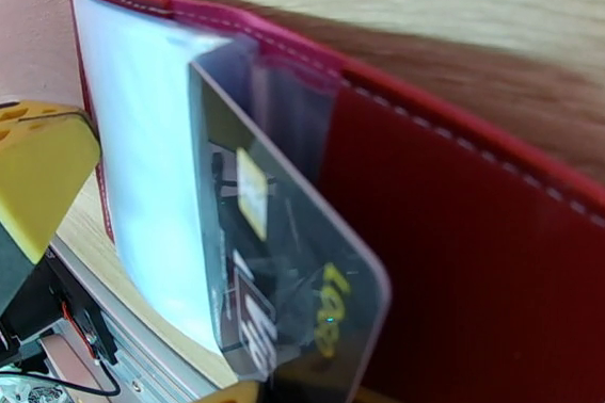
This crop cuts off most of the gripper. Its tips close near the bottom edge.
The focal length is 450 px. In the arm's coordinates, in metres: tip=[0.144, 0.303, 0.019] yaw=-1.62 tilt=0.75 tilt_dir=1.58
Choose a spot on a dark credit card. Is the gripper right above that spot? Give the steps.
Dark credit card: pixel (299, 290)
Where the gripper would land: (338, 360)
Gap right in the image ~ 0.006 m, after correcting for the viewing angle (in raw pixels, the point is left of the landing spot)
Gap up in the image ~ 0.042 m
Image right, in the arm's axes = (cos(yaw), sin(yaw)) = (cos(-1.62), sin(-1.62)) = (-0.049, -0.999)
Image up, in the arm's axes = (-sin(yaw), cos(yaw)) = (0.999, -0.049)
Move = gap right * image right + gap up * image up = 0.006 * (-0.049, -0.999) + 0.042 * (0.999, -0.049) = (0.042, -0.008) m
Goal = tip + move = (0.144, 0.303) + (0.042, -0.008) = (0.186, 0.295) m
Distance to move = sqrt(0.042**2 + (-0.008)**2) = 0.043 m
Lined up (within 0.02 m)? 0.043 >= 0.02, so no
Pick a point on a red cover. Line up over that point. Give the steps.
Red cover: pixel (544, 299)
Where the gripper would land: (338, 360)
Gap right in the image ~ 0.037 m
Gap up in the image ~ 0.050 m
Image right, in the arm's axes = (cos(yaw), sin(yaw)) = (cos(-1.62), sin(-1.62)) = (-0.049, -0.999)
Image up, in the arm's axes = (-sin(yaw), cos(yaw)) = (0.999, -0.049)
Move = gap right * image right + gap up * image up = 0.037 * (-0.049, -0.999) + 0.050 * (0.999, -0.049) = (0.048, -0.039) m
Goal = tip + move = (0.144, 0.303) + (0.048, -0.039) = (0.192, 0.264) m
Distance to move = sqrt(0.048**2 + (-0.039)**2) = 0.062 m
Lined up already (within 0.02 m)? 0.062 >= 0.02, so no
